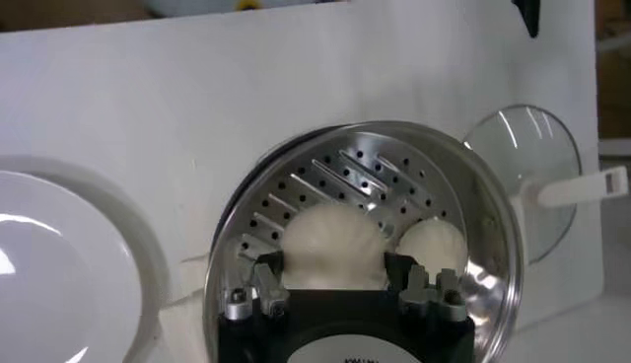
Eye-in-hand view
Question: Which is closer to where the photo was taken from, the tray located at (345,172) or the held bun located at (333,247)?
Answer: the held bun

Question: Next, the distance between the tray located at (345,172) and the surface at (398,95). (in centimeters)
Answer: 23.2 cm

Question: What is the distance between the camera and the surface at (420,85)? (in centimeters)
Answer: 50.7 cm

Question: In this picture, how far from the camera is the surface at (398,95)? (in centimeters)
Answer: 49.9 cm

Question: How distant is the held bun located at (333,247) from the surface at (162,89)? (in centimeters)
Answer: 33.0 cm

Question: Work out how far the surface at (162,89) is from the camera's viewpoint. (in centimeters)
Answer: 41.4 cm

